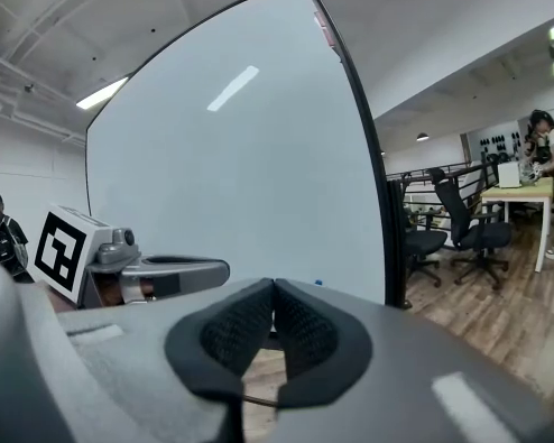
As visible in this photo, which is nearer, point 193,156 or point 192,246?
point 193,156

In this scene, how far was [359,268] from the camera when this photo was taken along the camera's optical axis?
308mm

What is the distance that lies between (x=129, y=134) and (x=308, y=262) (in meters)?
0.67

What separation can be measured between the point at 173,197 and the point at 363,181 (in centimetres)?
43.9

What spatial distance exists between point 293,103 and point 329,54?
0.436 feet

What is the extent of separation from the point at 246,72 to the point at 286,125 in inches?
6.43

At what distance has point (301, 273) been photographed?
34.0 cm

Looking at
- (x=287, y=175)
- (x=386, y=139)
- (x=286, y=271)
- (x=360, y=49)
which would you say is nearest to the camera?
(x=287, y=175)

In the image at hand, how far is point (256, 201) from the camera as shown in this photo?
0.33m

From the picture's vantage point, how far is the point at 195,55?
29.5cm

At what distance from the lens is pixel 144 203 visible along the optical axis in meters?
0.43

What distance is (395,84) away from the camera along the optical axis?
174.0 cm

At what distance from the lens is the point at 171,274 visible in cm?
14.0

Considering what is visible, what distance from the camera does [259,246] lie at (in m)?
0.35

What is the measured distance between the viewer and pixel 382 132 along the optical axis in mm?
3142

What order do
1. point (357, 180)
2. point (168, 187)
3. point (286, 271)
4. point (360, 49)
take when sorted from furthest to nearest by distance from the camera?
1. point (360, 49)
2. point (168, 187)
3. point (286, 271)
4. point (357, 180)

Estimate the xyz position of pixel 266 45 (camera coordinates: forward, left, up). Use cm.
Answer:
(25.1, 2.3, 38.0)

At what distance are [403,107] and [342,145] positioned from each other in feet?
10.30

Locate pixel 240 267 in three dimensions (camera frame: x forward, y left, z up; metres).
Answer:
(0.376, 0.081, -0.104)

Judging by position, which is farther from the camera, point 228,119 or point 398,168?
point 398,168

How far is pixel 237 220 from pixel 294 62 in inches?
13.89

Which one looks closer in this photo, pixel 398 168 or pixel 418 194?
pixel 418 194

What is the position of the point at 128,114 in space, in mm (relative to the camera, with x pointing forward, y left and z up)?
(399, 524, 350)
